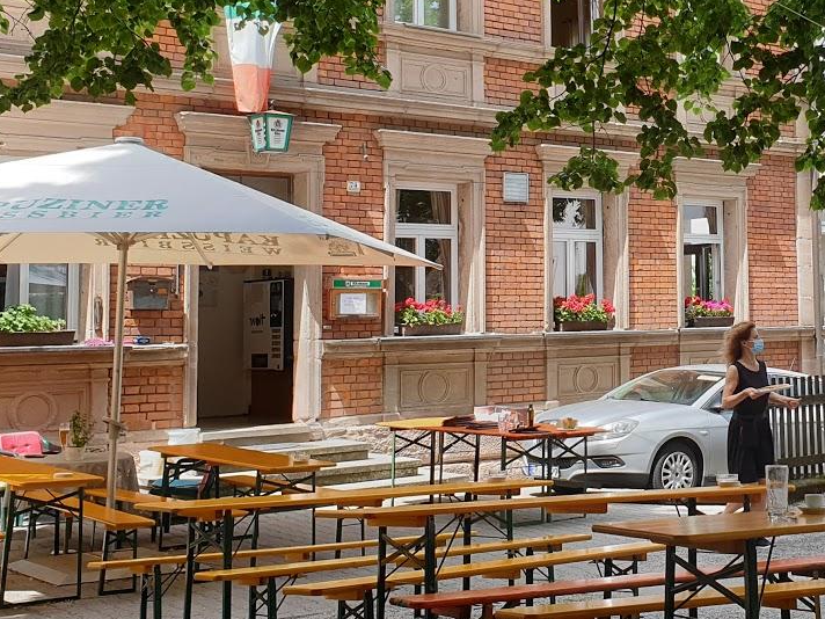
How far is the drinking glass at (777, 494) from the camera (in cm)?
577.0
